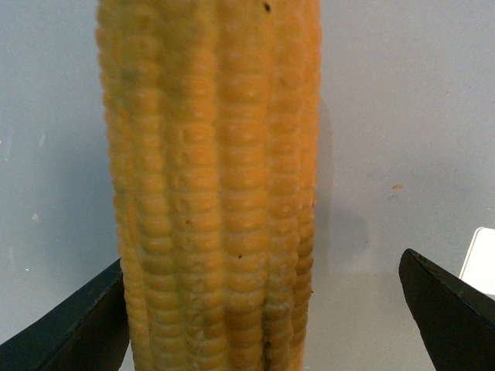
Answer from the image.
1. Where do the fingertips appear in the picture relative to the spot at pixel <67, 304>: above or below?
The fingertips appear above the spot at pixel <67, 304> in the picture.
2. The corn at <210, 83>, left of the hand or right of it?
From what I can see, left.
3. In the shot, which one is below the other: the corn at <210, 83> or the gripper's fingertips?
The gripper's fingertips appear below the corn at <210, 83> in the shot.
